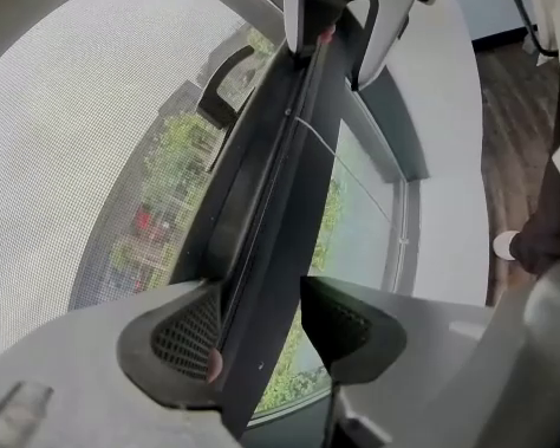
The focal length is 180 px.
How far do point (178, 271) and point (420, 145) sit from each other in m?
0.833

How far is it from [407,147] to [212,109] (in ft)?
2.455

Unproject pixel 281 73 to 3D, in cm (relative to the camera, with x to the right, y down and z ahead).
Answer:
(0.4, -11.6, 10.9)

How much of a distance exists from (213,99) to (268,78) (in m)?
0.071

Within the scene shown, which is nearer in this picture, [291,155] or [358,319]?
[358,319]

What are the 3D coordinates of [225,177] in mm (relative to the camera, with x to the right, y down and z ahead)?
(-31, -26, 95)

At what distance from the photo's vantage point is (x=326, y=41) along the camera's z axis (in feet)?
0.419

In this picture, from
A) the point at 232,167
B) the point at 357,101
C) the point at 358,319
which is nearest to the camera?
the point at 358,319

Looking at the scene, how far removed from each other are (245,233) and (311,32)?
189mm

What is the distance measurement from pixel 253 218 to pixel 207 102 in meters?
0.131

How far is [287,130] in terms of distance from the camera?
11.1 centimetres

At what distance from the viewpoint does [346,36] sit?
0.902 ft

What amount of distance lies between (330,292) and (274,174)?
7.2 centimetres

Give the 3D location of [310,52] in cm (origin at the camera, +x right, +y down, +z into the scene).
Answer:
(3.3, -15.5, 11.9)

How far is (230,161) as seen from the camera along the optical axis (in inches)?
3.76

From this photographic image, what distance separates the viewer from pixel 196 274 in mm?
88

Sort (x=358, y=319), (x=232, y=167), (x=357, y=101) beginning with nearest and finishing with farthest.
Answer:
(x=358, y=319) < (x=232, y=167) < (x=357, y=101)

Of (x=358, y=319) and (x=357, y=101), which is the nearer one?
(x=358, y=319)

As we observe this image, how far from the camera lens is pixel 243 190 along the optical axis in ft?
0.330

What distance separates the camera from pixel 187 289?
2.67 inches

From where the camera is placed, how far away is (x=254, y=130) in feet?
0.332

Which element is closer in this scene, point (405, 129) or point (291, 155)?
point (291, 155)

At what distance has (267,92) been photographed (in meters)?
0.103
